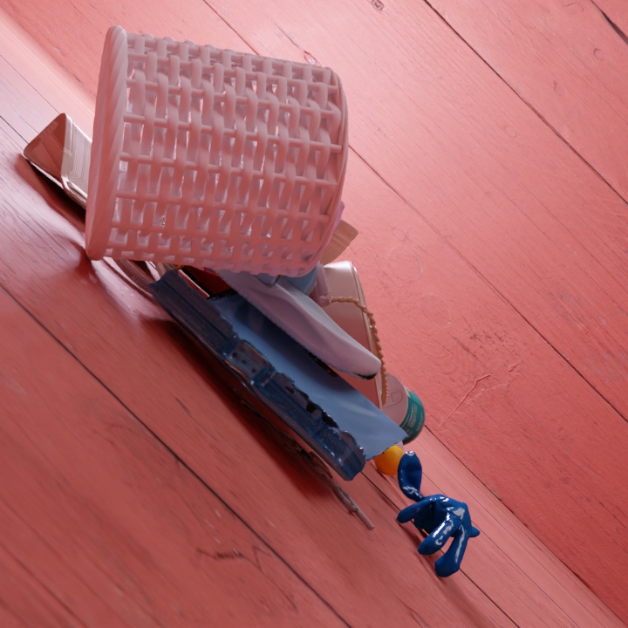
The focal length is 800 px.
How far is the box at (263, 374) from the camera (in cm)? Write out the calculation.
Edge pixels: (167, 271), (374, 457)
Real span ≈ 25.1 cm
Span in pixels = √((374 − 167)² + (457 − 271)²) = 278 px
Distance from the camera = focal length × real span / span in pixels = 800 × 25.1 / 278 = 72.2 cm
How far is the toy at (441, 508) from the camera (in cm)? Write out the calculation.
Edge pixels: (405, 451), (449, 576)
Real span ≈ 14.1 cm
Span in pixels = √((449 − 405)² + (576 − 451)²) = 133 px
Distance from the camera = focal length × real span / span in pixels = 800 × 14.1 / 133 = 84.8 cm
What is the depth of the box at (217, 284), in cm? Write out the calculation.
Edge pixels: (200, 291), (357, 232)
Real span ≈ 19.3 cm
Span in pixels = √((357 − 200)² + (291 − 232)²) = 168 px
Distance from the camera = focal length × real span / span in pixels = 800 × 19.3 / 168 = 91.9 cm
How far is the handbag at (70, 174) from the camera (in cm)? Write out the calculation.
Edge pixels: (41, 130), (163, 274)
Real span ≈ 19.3 cm
Span in pixels = √((163 − 41)² + (274 − 130)²) = 189 px
Distance from the camera = focal length × real span / span in pixels = 800 × 19.3 / 189 = 81.7 cm
